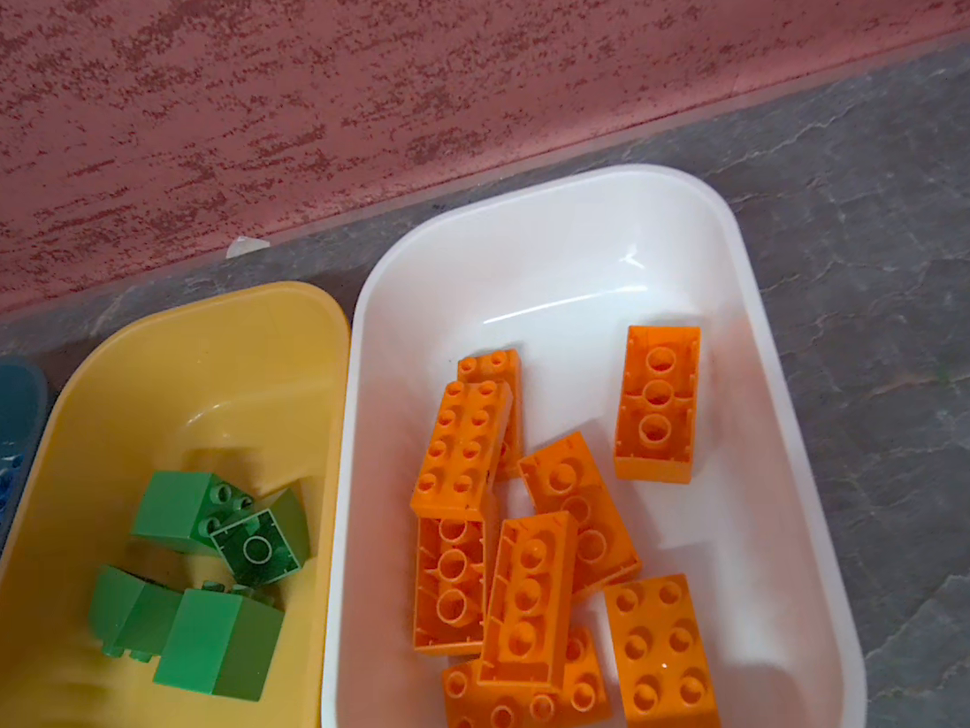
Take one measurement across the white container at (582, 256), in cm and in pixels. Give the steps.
Physical span ≈ 16.3 cm
Edges: (330, 605), (813, 484)
Apparent span = √((813 − 330)² + (605 − 484)²) = 498 px
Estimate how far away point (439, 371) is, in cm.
31.1
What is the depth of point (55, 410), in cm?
29.6
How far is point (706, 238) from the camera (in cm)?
24.6
